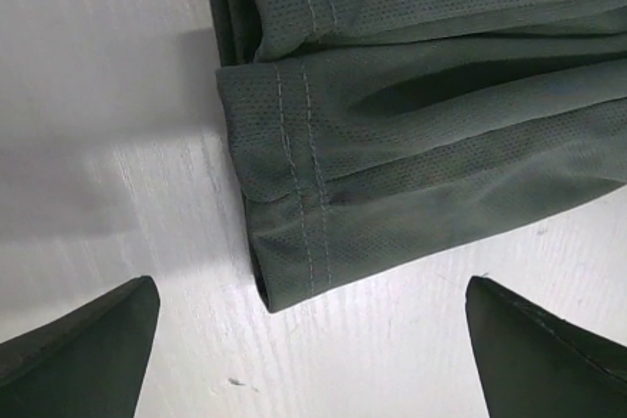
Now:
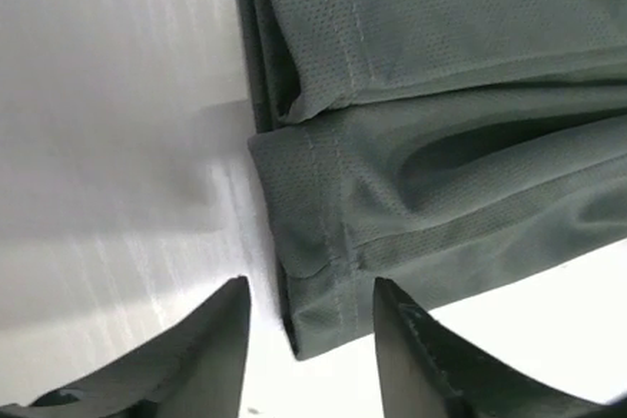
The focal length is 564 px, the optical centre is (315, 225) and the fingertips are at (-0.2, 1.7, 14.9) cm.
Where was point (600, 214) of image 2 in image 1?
[581, 163]
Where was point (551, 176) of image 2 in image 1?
[532, 117]
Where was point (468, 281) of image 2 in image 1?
[447, 228]
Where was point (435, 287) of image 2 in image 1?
[412, 232]
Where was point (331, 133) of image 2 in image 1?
[298, 71]
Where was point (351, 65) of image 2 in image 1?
[313, 7]
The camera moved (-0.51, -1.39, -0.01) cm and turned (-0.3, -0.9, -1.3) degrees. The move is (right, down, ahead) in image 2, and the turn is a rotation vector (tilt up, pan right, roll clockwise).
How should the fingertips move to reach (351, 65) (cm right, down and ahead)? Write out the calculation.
In image 1: (313, 7)
Lens distortion: small
Corrected for the turn = (313, 7) rotated by (0.3, 0.9, 1.3) degrees = (327, 4)
Shift in y = 4 − 65 = -61 px
Pixels from centre = 4 − 225 = -221 px
Depth = (focal length × move down − pixels from centre × move ahead) / shift = (564 × (-1.39) − (-221) × (-0.01)) / (-61) = (-783.96 − 2.21) / (-61) = -786.17 / (-61) = 12.9 cm
Right of the camera = (x − centre x) × depth / focal length = (351 − 315) × 12.9 / 564 = 0.8 cm
Down from the camera = (y − centre y) × depth / focal length = (65 − 225) × 12.9 / 564 = -3.7 cm
Offset = (right, down, depth) − fingertips = (0.8, -3.7, 12.9) − (-0.2, 1.7, 14.9) = (1.0, -5.4, -2.0) cm
Between the fingers? no
